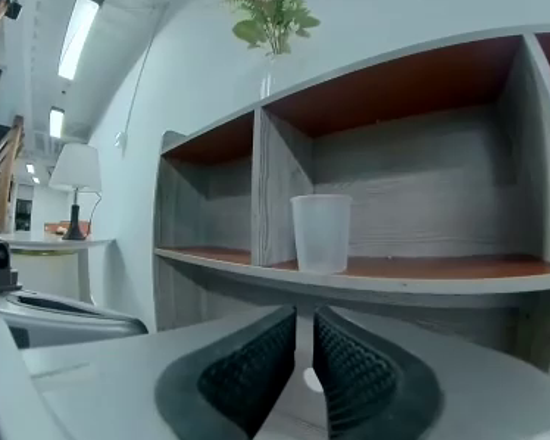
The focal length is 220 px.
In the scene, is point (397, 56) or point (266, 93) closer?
point (397, 56)

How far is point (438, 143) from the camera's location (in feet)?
0.768

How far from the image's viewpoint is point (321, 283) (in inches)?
7.98

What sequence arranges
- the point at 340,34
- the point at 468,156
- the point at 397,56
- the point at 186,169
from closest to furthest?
the point at 397,56, the point at 468,156, the point at 340,34, the point at 186,169

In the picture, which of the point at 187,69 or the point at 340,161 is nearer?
the point at 340,161

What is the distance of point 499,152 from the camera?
184 mm

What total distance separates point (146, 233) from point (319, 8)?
90.2cm

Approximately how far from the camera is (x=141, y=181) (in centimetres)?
88.4

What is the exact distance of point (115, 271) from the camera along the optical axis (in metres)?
1.118

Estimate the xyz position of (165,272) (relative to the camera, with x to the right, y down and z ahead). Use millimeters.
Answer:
(-237, 115, 463)

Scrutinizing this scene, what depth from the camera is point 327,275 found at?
0.651ft

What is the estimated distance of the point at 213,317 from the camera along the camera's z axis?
514mm

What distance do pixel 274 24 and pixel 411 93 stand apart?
0.268m

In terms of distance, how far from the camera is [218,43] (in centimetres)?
60.7

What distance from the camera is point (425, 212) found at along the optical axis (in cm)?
24.8

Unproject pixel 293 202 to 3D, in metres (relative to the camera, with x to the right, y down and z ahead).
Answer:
(0.018, -0.018, 0.225)

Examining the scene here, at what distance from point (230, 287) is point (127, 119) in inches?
52.10

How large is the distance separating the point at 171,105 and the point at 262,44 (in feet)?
1.947

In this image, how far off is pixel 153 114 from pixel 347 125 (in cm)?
93.2

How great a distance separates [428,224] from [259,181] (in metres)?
0.223

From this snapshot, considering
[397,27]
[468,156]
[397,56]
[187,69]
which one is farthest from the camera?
[187,69]

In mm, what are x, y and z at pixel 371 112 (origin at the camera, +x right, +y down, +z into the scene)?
(127, -145, 260)

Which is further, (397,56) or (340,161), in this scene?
(340,161)
